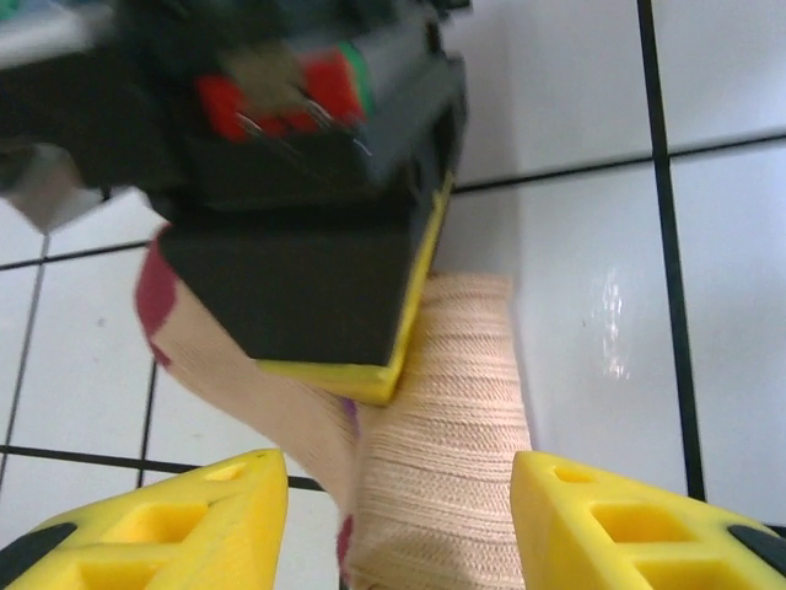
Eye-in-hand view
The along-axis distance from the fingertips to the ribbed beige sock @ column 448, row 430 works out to 0.022 m.
